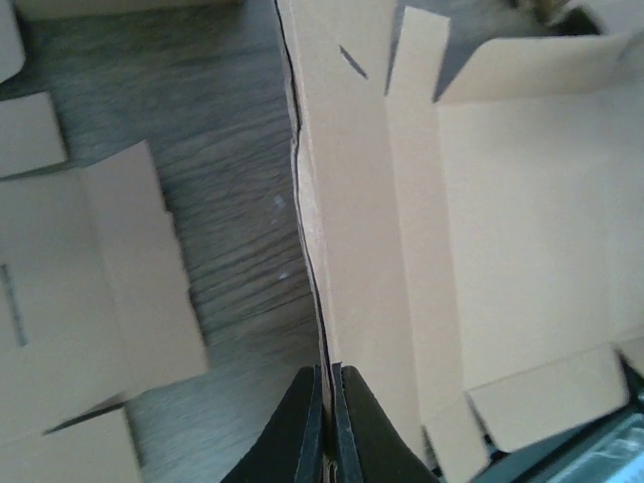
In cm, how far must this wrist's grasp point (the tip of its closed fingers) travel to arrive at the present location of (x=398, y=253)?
21.8

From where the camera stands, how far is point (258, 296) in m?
0.321

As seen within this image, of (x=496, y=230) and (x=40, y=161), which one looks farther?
(x=496, y=230)

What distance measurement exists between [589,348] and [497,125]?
23.6 centimetres

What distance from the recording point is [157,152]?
321mm

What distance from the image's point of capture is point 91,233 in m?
0.295

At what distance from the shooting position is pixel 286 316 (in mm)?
324

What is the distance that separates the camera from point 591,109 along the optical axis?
37.4 centimetres

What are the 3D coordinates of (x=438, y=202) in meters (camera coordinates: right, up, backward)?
(0.094, 0.035, -0.331)

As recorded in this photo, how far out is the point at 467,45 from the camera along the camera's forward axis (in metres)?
0.423

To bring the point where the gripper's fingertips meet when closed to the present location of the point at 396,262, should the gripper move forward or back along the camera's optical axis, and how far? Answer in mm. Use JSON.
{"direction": "forward", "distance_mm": 206}

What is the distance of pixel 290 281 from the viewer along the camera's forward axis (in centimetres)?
33.0

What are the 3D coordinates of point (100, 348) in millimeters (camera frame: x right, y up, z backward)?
(-164, -75, -284)

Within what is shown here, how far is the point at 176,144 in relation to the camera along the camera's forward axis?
1.072 feet

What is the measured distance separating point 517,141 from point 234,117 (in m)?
0.252

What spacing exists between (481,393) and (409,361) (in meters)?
0.093

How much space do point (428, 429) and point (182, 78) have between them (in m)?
0.357

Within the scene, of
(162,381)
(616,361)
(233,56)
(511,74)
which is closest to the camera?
(162,381)

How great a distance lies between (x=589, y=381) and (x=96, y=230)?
45.3 centimetres

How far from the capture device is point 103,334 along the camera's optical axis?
0.286 metres

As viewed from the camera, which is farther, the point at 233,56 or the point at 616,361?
the point at 616,361

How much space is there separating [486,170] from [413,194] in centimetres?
8.0

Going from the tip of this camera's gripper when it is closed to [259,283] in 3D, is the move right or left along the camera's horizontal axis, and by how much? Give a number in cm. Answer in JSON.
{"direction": "left", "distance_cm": 5.5}

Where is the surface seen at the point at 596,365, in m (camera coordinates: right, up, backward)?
(0.262, -0.117, -0.378)

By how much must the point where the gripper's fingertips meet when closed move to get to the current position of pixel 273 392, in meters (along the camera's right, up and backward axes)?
(-0.042, -0.082, -0.215)

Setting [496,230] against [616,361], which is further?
[616,361]

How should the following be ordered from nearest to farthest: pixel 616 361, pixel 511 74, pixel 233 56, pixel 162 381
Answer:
pixel 162 381 < pixel 511 74 < pixel 233 56 < pixel 616 361
